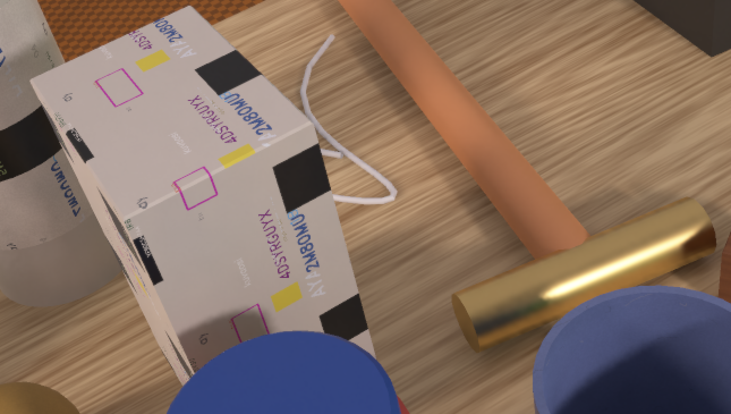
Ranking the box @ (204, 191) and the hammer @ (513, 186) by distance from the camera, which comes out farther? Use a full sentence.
Out of the box @ (204, 191) and the hammer @ (513, 186), the one further from the camera is the hammer.

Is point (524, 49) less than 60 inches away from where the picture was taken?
Yes.

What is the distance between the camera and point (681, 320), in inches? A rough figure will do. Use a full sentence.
Point (681, 320) sits 13 inches from the camera.

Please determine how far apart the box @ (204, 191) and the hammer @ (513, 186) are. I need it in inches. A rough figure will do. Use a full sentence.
The vector from the box @ (204, 191) to the hammer @ (513, 186) has a length of 8 inches.

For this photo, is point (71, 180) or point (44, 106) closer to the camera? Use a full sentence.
Depth-wise, of point (71, 180) and point (44, 106), the nearer is point (44, 106).

